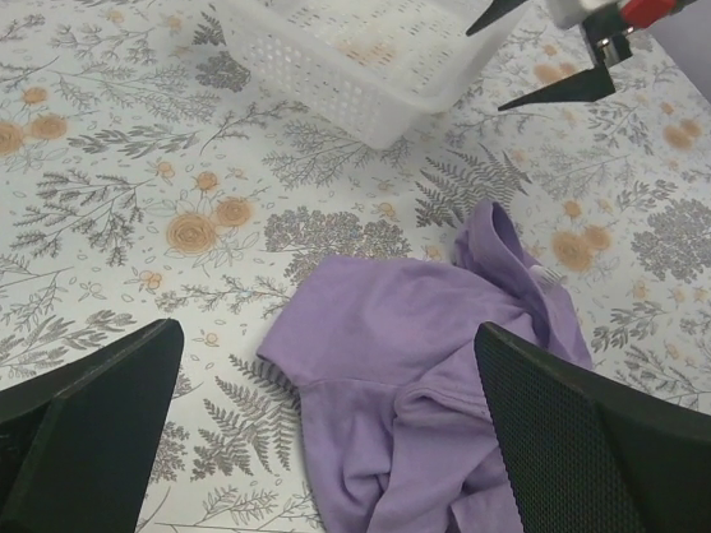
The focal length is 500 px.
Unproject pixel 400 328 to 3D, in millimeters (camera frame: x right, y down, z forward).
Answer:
(31, 44, 358)

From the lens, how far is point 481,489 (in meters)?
0.32

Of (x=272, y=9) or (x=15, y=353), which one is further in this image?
(x=272, y=9)

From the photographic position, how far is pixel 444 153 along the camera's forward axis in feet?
1.74

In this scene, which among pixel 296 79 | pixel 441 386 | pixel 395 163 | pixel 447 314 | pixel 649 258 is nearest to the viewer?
pixel 441 386

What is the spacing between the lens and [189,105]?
0.47 meters

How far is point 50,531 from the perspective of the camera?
0.261 ft

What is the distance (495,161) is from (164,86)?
0.35 meters

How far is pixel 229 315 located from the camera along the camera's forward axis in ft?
1.25

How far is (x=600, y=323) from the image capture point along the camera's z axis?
477mm

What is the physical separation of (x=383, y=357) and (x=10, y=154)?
34.4cm

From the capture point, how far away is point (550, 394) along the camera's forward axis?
10.1 cm

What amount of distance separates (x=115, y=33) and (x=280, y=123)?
0.625ft

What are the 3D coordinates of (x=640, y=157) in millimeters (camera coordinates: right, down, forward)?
(341, -131, 614)

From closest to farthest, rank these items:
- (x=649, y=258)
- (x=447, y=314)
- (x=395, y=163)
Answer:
(x=447, y=314)
(x=395, y=163)
(x=649, y=258)

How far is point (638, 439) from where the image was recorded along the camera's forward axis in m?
0.07

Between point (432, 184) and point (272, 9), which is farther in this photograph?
point (272, 9)

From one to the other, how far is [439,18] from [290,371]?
0.51 meters

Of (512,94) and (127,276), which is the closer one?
(127,276)

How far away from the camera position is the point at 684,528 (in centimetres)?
6.5

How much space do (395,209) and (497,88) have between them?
0.24m

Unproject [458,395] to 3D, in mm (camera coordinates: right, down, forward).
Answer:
(65, 81, 316)

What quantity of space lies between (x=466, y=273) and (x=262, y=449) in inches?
8.10
